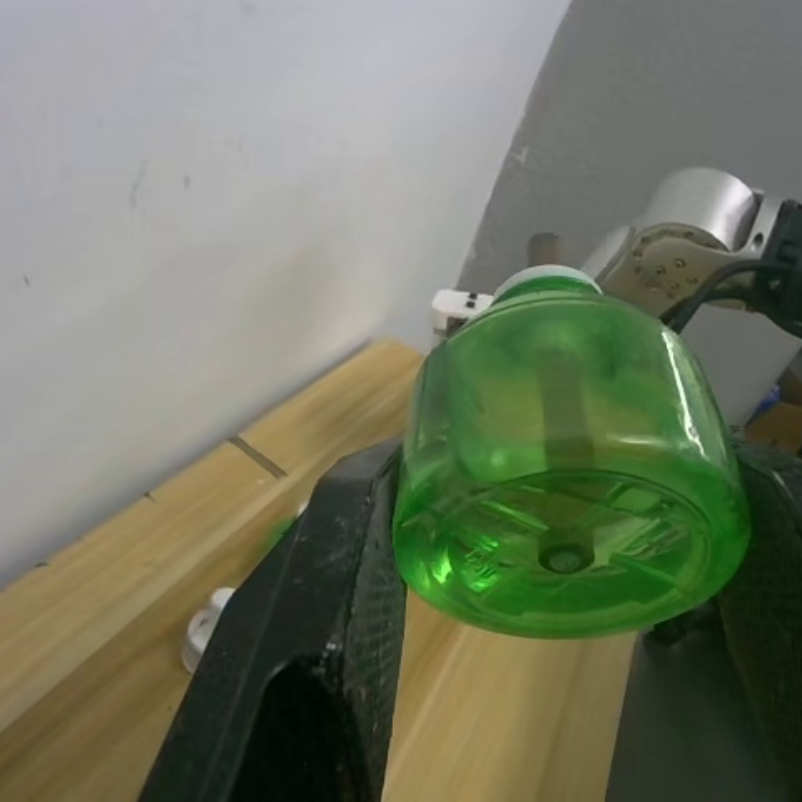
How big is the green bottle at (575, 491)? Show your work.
Real size: about 4.9 cm
Opposite edges: (556, 637), (603, 296)
Size in the image = sqrt((603 - 556)^2 + (637 - 296)^2) = 344 px
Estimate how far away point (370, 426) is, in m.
0.493
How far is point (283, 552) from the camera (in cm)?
6.8
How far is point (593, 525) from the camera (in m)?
0.080
